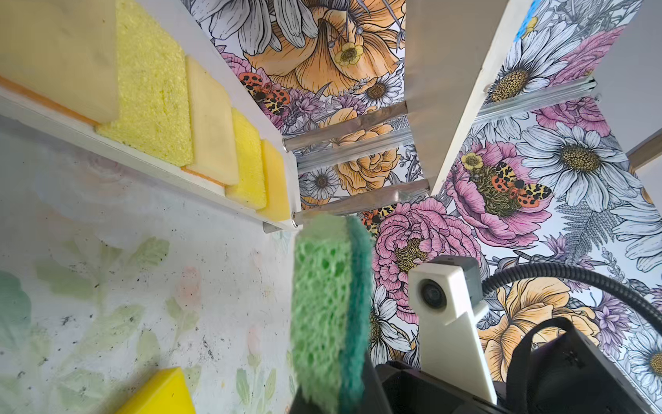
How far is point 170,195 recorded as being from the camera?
329mm

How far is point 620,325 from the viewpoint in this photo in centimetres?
61.4

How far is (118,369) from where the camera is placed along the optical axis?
23.3 cm

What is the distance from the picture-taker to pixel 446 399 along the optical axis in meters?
0.16

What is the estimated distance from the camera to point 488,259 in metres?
0.73

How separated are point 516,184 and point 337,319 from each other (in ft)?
2.93

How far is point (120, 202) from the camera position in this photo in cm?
26.6

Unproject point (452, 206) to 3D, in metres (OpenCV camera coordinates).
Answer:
(0.374, -0.002, 0.794)

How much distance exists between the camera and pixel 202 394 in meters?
0.31

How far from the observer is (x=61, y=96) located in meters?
0.16

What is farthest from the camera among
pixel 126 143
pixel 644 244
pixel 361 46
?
pixel 644 244

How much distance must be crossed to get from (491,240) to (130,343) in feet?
2.65

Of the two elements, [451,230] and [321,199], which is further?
[321,199]

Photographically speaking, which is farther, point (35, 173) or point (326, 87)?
point (326, 87)

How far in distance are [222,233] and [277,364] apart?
0.25m

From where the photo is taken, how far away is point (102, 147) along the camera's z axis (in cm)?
19.7

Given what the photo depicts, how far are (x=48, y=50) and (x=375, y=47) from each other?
0.58 meters

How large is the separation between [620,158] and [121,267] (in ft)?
3.70

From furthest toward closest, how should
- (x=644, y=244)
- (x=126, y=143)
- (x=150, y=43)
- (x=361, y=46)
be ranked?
1. (x=644, y=244)
2. (x=361, y=46)
3. (x=150, y=43)
4. (x=126, y=143)

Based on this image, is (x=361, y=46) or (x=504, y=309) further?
(x=504, y=309)

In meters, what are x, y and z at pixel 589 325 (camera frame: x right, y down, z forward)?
(0.640, 0.273, 0.629)

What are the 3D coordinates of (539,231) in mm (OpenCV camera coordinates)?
(581, 63, 713)
